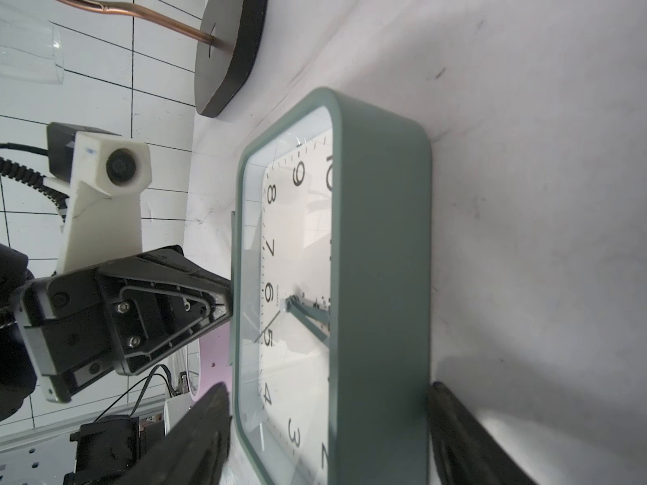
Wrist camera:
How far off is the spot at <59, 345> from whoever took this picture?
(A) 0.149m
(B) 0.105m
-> A
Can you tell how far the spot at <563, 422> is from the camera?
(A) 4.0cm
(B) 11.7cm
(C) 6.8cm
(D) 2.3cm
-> C
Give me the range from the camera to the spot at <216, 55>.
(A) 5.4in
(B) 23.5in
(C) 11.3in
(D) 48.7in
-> C
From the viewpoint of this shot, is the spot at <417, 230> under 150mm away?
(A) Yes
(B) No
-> A
